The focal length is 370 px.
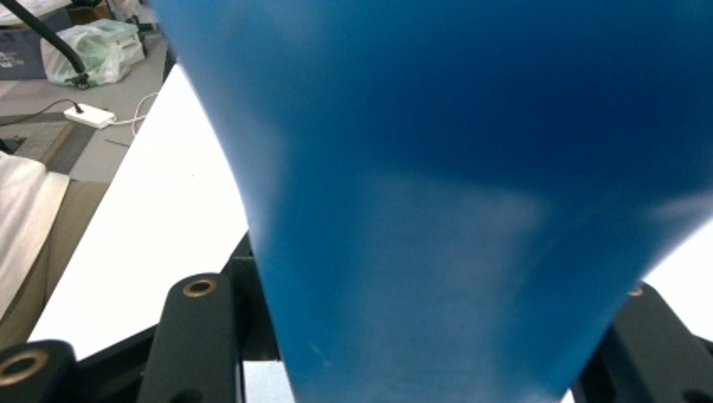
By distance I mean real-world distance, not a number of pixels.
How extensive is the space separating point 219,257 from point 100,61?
2179 mm

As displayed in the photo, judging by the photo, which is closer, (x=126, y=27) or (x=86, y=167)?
(x=86, y=167)

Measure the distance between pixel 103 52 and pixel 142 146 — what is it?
2048mm

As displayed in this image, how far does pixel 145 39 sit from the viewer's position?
2.35m

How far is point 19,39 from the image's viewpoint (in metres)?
1.82

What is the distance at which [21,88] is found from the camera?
6.006ft

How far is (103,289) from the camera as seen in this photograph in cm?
18.6

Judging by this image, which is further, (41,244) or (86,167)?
(86,167)

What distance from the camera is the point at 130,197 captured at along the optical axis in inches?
9.36

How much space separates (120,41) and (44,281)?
212.5 cm

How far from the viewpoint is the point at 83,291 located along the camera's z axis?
0.19 m

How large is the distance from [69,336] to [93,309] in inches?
0.56

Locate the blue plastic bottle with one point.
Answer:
(438, 193)

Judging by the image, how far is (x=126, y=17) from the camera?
7.553ft

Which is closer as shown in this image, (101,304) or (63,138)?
(101,304)

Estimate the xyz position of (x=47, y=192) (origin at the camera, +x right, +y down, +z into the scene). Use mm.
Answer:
(-288, -8, 339)

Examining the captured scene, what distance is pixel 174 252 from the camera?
0.20 meters

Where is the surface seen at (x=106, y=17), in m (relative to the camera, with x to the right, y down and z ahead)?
(-1.541, -1.134, 2.242)
